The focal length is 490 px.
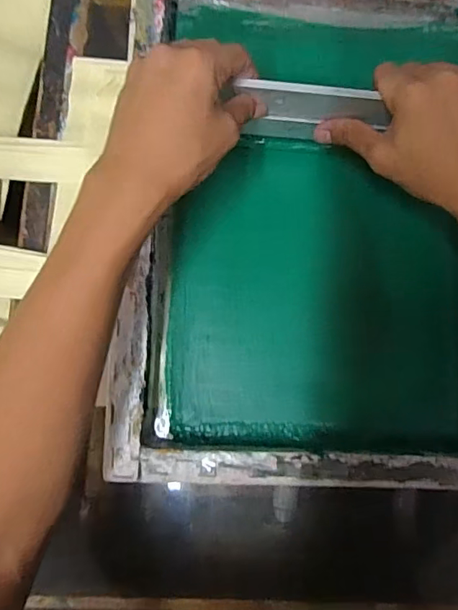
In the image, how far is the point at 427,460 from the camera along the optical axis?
0.372 meters

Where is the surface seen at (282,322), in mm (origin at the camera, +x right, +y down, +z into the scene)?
(48, 15, 432)

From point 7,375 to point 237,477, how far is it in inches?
7.18

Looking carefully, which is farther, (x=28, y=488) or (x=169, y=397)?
(x=169, y=397)

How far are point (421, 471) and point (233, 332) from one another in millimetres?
186

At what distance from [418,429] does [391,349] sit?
7.1cm

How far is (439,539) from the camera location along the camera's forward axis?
1.607 feet

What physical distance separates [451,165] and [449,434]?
226 millimetres

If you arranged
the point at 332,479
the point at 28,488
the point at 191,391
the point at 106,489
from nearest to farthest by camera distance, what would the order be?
1. the point at 28,488
2. the point at 332,479
3. the point at 191,391
4. the point at 106,489

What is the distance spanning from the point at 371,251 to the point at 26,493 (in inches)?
12.58

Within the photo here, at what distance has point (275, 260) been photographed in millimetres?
435

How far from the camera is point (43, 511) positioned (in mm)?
284

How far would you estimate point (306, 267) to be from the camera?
0.437 metres

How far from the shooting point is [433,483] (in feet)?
1.217

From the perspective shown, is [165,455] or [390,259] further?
[390,259]

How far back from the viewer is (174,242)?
1.386 ft

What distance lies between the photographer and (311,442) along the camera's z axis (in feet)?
1.335

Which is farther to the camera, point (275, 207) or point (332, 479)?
point (275, 207)

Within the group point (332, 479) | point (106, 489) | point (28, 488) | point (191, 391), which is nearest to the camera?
point (28, 488)

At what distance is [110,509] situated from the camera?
554mm

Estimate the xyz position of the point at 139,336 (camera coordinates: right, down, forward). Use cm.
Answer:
(-6.7, 2.4, 38.4)

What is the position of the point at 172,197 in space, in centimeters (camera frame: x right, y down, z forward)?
(-3.3, -6.5, 29.8)

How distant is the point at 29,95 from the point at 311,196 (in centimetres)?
27.6
